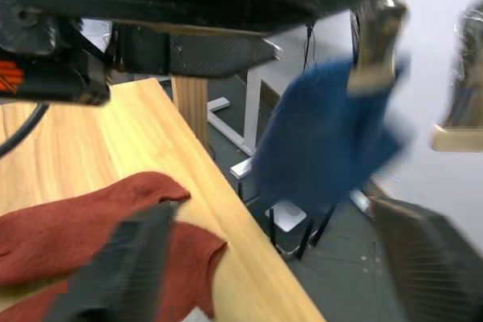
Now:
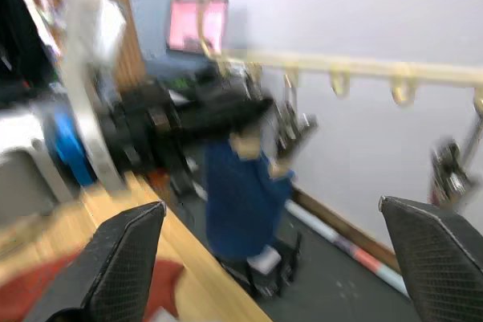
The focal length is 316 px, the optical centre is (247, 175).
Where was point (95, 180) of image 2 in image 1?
moved
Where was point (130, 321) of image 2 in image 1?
on the gripper
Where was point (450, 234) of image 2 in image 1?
on the gripper
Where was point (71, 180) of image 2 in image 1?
moved
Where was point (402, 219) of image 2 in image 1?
on the gripper
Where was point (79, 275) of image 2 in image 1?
on the gripper
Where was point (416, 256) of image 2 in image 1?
on the gripper
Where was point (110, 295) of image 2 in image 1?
on the gripper
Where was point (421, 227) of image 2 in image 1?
on the gripper
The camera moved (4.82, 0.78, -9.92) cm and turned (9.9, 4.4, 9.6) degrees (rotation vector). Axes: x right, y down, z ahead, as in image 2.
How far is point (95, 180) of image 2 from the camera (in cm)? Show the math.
Same point in image 1: it moved, so can't triangulate
Estimated depth ≈ 18.4 cm
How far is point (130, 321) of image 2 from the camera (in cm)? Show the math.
Same point in image 1: it moves with the camera, so can't triangulate
Estimated depth ≈ 7.4 cm
